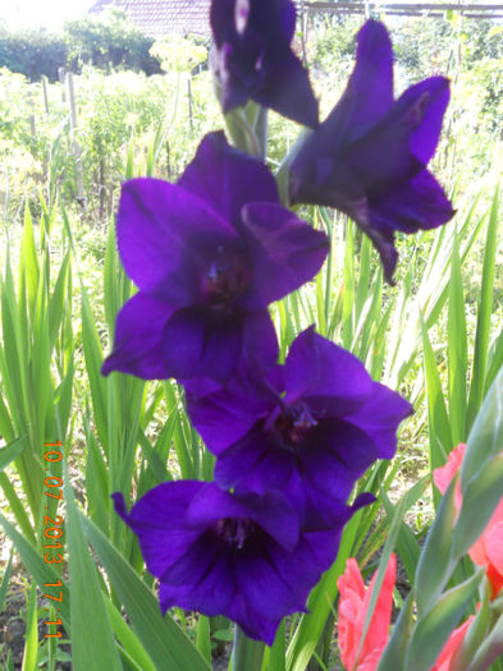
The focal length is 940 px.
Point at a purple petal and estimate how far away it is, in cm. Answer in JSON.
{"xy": [164, 230], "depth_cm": 40.5}
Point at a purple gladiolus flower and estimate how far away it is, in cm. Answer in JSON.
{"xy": [378, 151], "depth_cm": 41.7}
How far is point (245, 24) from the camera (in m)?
0.402
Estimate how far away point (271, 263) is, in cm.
39.8
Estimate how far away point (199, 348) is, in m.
0.403
